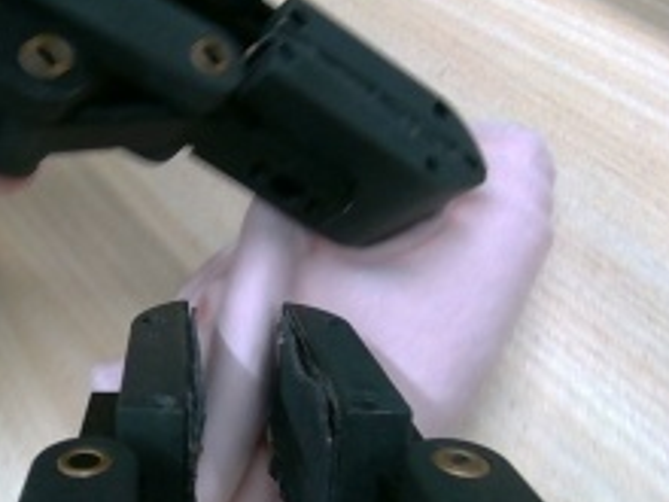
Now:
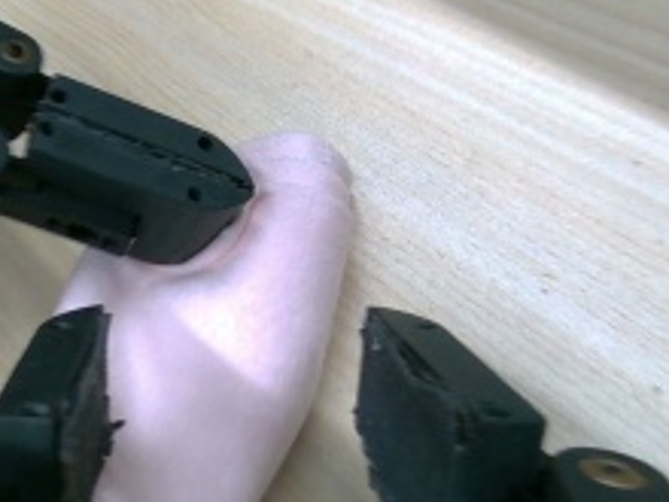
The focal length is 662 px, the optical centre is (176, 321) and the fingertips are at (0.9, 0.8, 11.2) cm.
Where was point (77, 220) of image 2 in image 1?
[291, 171]
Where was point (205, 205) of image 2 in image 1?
[442, 179]
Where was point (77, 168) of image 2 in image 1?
[314, 106]
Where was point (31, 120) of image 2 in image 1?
[262, 41]
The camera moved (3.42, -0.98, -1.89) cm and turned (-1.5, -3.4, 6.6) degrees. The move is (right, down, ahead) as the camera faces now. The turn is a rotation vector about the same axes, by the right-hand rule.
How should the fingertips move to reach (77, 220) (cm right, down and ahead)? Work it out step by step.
Same point in image 1: (291, 171)
Lens distortion: small
Corrected for the turn = (291, 171) rotated by (1.5, 3.4, -6.6) degrees = (313, 136)
Disparity in x = 313 - 77 = 236 px
Pixels from centre = 313 - 176 = 137 px
Depth = (focal length * move right - pixels from centre * move ahead) / disparity = (662 * 3.42 - 137 * (-1.89)) / 236 = (2264.04 - (-258.93)) / 236 = 2522.97 / 236 = 10.7 cm
Right of the camera = (x - centre x) * depth / focal length = (77 - 176) * 10.7 / 662 = -1.6 cm
Down from the camera = (y - centre y) * depth / focal length = (220 - 321) * 10.7 / 662 = -1.6 cm
From the fingertips = (right, down, depth) - fingertips = (-1.6, -1.6, 10.7) - (0.9, 0.8, 11.2) = (-2.5, -2.4, -0.5) cm
Between the fingers? no
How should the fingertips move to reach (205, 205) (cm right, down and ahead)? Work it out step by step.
Same point in image 1: (442, 179)
Lens distortion: small
Corrected for the turn = (442, 179) rotated by (1.5, 3.4, -6.6) degrees = (471, 124)
Disparity in x = 471 - 205 = 266 px
Pixels from centre = 471 - 176 = 295 px
Depth = (focal length * move right - pixels from centre * move ahead) / disparity = (662 * 3.42 - 295 * (-1.89)) / 266 = (2264.04 - (-557.55)) / 266 = 2821.59 / 266 = 10.6 cm
Right of the camera = (x - centre x) * depth / focal length = (205 - 176) * 10.6 / 662 = 0.5 cm
Down from the camera = (y - centre y) * depth / focal length = (205 - 321) * 10.6 / 662 = -1.9 cm
From the fingertips = (right, down, depth) - fingertips = (0.5, -1.9, 10.6) - (0.9, 0.8, 11.2) = (-0.4, -2.7, -0.6) cm
Between the fingers? no
